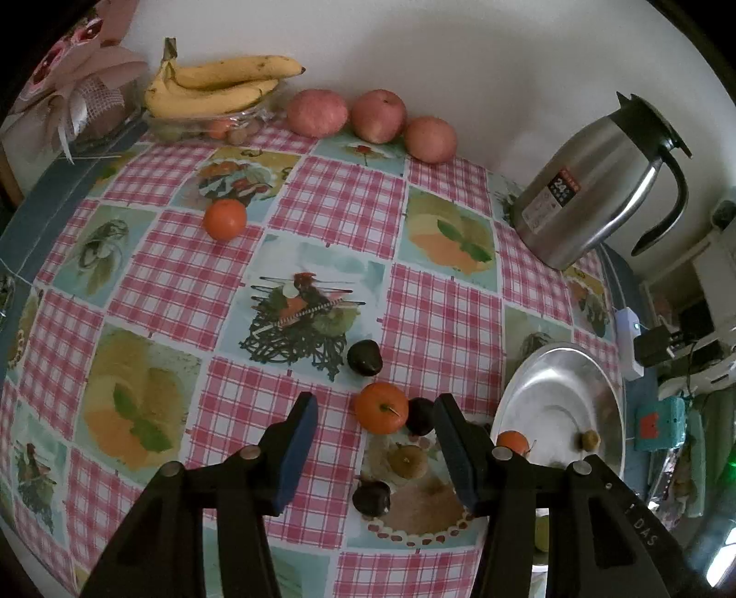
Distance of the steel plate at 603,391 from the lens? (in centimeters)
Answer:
24.2
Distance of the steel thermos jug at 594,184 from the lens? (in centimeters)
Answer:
21.0
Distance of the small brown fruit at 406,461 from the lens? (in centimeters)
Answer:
17.2
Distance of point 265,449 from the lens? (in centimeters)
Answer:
7.7
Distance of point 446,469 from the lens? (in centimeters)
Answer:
19.7
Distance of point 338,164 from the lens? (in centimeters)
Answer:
28.8
